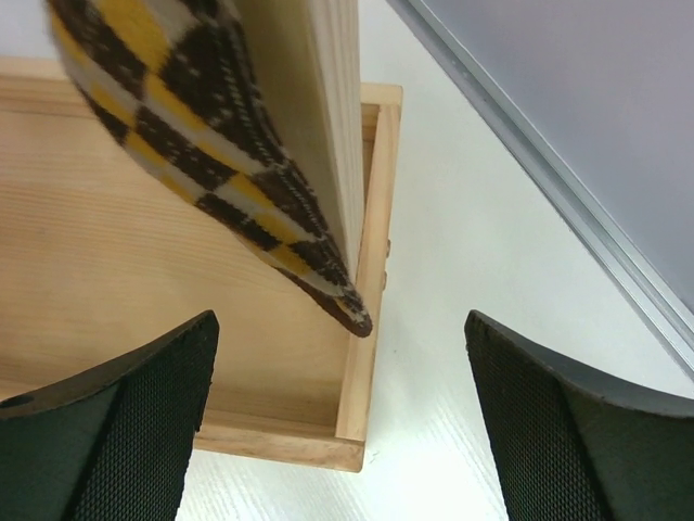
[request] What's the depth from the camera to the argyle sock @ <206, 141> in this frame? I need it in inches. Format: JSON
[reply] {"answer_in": 3.3}
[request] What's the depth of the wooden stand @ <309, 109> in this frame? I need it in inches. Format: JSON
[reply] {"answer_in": 3.0}
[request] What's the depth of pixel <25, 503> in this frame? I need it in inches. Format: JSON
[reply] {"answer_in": 2.5}
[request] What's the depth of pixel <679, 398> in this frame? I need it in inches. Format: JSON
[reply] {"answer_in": 3.0}
